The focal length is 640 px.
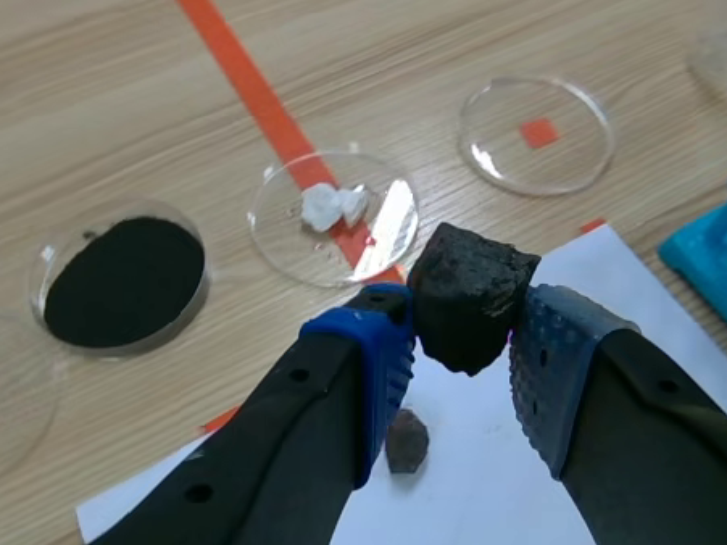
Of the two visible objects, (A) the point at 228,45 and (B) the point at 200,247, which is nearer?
(B) the point at 200,247

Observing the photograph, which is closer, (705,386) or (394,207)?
(705,386)

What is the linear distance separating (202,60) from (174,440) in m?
0.247

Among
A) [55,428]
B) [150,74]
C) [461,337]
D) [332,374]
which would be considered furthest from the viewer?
[150,74]

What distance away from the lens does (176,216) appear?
347mm

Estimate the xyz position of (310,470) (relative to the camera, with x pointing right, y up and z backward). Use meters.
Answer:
(-0.008, -0.031, -0.097)

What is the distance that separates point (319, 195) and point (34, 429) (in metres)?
0.175

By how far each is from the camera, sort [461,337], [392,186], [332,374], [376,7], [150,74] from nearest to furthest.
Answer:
[332,374], [461,337], [392,186], [150,74], [376,7]

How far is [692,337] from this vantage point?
0.993 ft

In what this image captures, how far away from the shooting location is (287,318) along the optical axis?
0.315m

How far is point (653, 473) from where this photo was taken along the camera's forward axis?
0.092 metres

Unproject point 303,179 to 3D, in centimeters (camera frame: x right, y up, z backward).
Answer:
(-3.3, 5.1, -36.0)

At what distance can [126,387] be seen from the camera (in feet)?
0.976

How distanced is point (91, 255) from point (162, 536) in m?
0.292

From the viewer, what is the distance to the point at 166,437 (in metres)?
0.284

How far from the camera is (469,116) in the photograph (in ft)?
1.257

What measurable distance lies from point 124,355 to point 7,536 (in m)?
0.089

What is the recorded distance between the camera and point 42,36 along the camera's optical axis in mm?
428

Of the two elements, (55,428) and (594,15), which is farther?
(594,15)

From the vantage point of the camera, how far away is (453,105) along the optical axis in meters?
0.389

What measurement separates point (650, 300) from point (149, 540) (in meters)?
0.299

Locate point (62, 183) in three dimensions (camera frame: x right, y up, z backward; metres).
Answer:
(-0.168, 0.050, -0.363)

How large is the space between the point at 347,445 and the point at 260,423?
0.095ft
